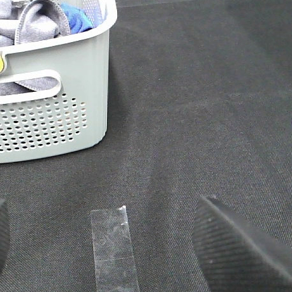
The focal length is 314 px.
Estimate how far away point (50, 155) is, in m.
0.43
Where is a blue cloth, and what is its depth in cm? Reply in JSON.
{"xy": [80, 18], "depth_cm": 54.7}
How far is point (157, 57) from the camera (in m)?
0.59
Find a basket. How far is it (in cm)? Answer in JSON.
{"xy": [13, 125], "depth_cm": 37.6}
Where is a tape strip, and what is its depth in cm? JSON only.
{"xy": [115, 254], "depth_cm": 35.6}
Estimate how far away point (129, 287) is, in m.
0.33
